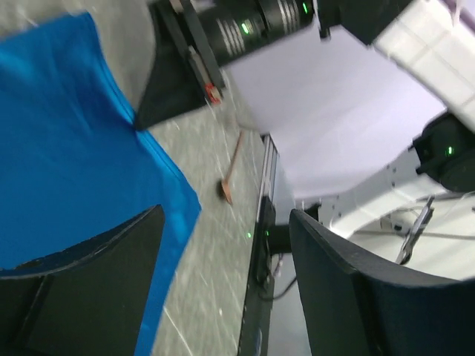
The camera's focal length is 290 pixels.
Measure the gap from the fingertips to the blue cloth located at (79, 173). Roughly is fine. 15 cm.
